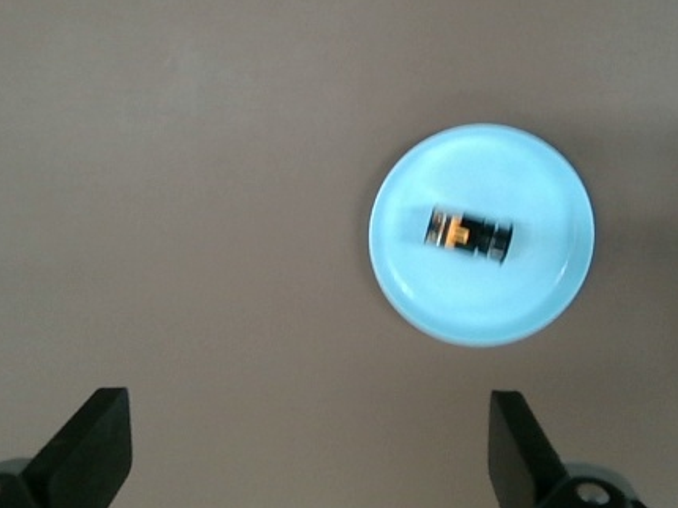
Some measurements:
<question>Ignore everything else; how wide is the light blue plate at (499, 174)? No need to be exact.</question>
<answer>19 centimeters</answer>
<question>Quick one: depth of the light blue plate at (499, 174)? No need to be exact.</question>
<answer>51 centimeters</answer>
